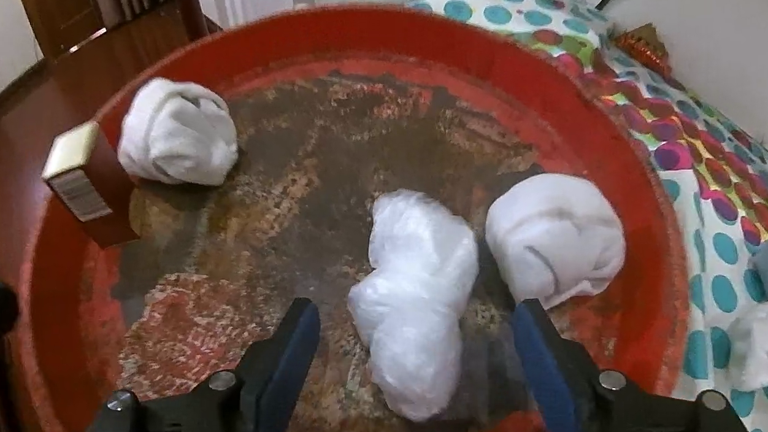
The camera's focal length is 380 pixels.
Q1. Compare the crumpled plastic bag with the dotted bedspread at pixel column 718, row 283: which one is closer to the camera? Tell me briefly.
A1. Looks like the crumpled plastic bag.

Q2. Does the width of the crumpled plastic bag exceed 2 centimeters?
A2. yes

Q3. Report the depth value at the rolled white sock. (in centimeters) Roughly is fine. Tell me briefly.
A3. Looks like 13 centimeters.

Q4. Guess how far the red tray is from the lens. (in centimeters) Roughly is fine. Tell me briefly.
A4. Close to 23 centimeters.

Q5. Any idea how far the crumpled plastic bag at pixel column 414, row 295 is from the rolled white sock at pixel column 558, row 240, in centimeters? Roughly is fine. Answer in a sentence.
A5. It comes to 5 centimeters.

Q6. Let me check the distance from the dotted bedspread to the red tray at pixel column 508, row 59. (in centimeters) Roughly is fine. Tell me briefly.
A6. About 20 centimeters.

